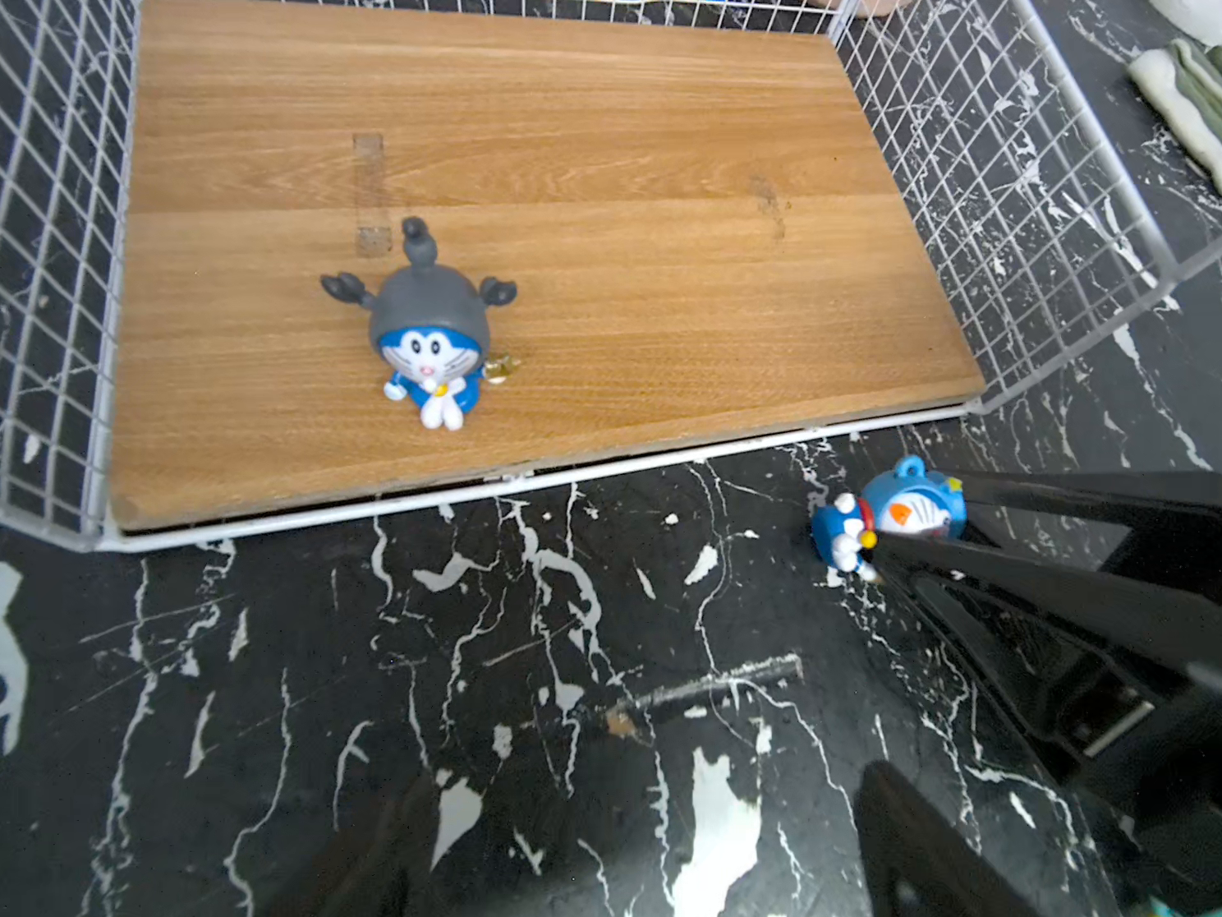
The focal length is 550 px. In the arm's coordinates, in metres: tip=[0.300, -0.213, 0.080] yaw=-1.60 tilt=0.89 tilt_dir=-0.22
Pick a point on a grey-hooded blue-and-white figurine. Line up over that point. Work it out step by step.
Grey-hooded blue-and-white figurine: pixel (429, 306)
Going straight down, the gripper lands at: (594, 768)
Error right in the picture ≈ -0.052 m
Error up in the picture ≈ 0.099 m
Picture right, in the arm's axes = (cos(yaw), sin(yaw)) = (cos(-1.60), sin(-1.60)) = (-0.029, -1.000)
Picture up, in the arm's axes = (-sin(yaw), cos(yaw)) = (1.000, -0.029)
Move = error right × picture right + error up × picture up = -0.052 × (-0.029, -1.000) + 0.099 × (1.000, -0.029) = (0.101, 0.049) m
New position = tip + move = (0.300, -0.213) + (0.101, 0.049) = (0.401, -0.164) m
Length of the move = √(0.101² + 0.049²) = 0.112 m
Lined up before the move (within 0.02 m)? 0.112 ≥ 0.02, so no
